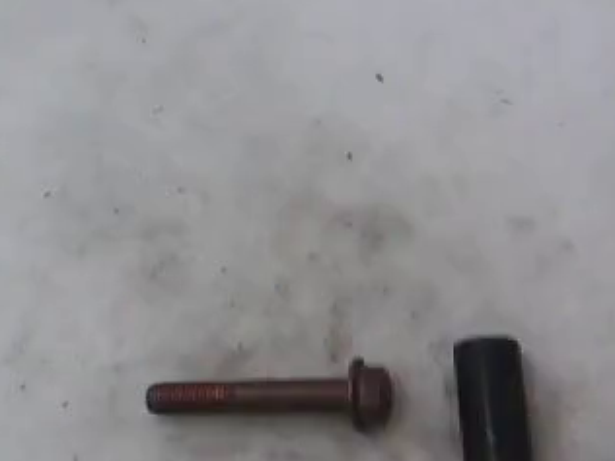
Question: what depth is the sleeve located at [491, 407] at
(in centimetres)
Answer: Depth: 27.1 centimeters.

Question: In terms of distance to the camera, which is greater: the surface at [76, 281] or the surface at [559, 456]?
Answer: the surface at [76, 281]

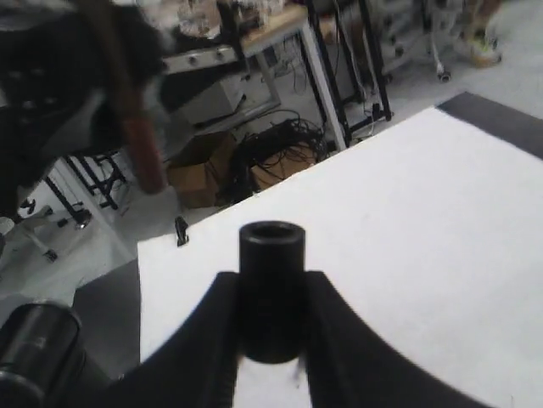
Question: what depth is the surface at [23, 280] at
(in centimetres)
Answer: Depth: 220.6 centimeters.

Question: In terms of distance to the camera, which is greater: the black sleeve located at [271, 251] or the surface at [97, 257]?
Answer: the surface at [97, 257]

